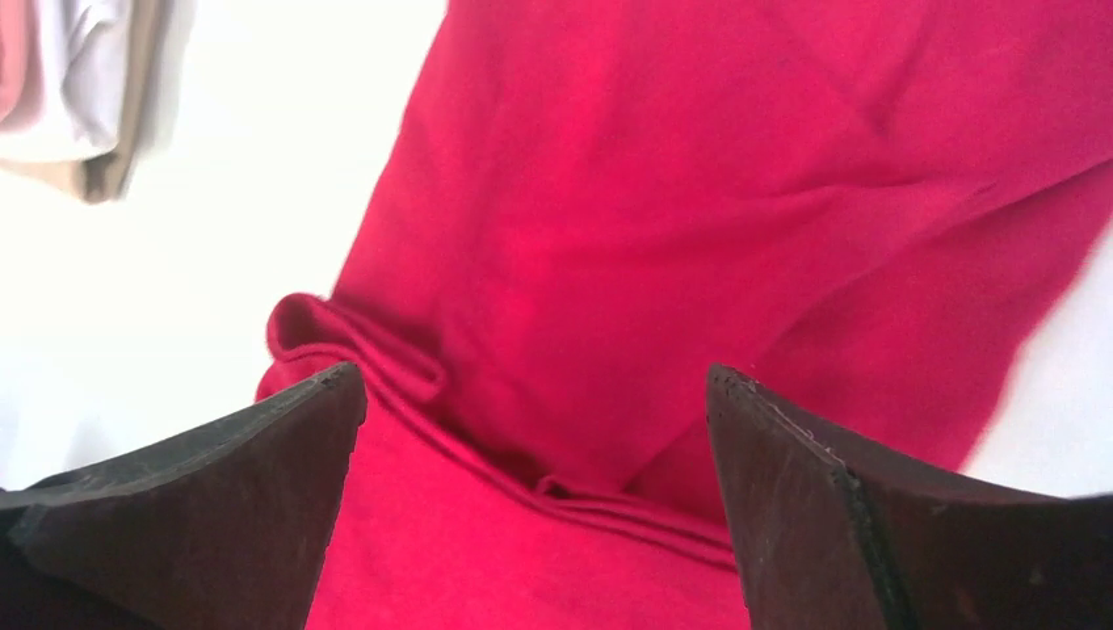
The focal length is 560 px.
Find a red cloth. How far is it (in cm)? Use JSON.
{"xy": [782, 189], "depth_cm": 18.9}
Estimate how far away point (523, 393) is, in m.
0.215
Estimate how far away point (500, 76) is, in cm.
22.3
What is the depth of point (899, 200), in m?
0.178
